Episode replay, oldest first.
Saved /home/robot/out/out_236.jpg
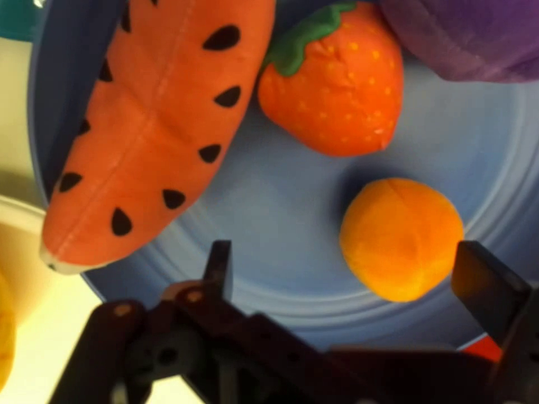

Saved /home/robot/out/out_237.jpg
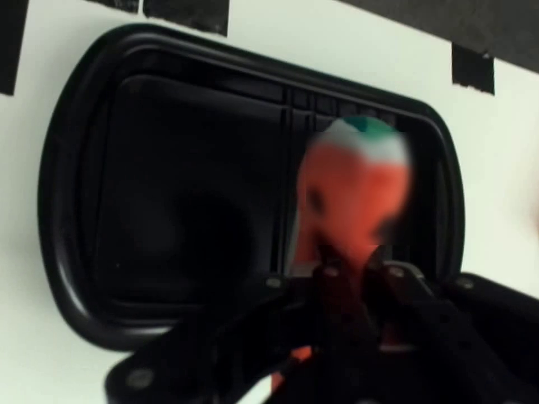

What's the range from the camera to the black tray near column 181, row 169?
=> Approximately 221 mm.
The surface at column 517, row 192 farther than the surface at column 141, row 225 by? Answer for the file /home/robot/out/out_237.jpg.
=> Approximately 138 mm.
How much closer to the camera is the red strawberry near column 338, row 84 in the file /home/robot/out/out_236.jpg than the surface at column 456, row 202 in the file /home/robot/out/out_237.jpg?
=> 140 mm.
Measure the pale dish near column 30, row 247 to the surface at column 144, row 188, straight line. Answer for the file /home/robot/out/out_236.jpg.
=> Approximately 99 mm.
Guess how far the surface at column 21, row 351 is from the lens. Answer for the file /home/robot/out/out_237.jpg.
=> Approximately 186 mm.
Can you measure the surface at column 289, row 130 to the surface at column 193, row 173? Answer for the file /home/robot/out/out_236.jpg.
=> Approximately 42 mm.
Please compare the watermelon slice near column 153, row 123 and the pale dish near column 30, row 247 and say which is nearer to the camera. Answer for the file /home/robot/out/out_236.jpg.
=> The watermelon slice.
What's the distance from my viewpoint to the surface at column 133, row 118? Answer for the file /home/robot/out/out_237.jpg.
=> Approximately 212 mm.
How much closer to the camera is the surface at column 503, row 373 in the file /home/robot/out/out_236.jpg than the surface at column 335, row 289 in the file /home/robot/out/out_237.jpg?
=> 38 mm.
